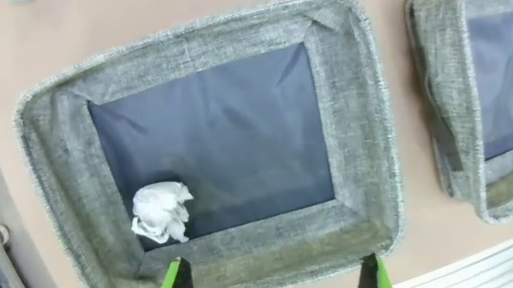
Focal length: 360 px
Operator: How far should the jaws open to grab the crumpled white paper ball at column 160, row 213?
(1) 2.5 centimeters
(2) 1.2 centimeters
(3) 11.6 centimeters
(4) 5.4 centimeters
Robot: 4
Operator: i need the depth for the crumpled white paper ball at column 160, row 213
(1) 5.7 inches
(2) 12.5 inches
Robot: 2
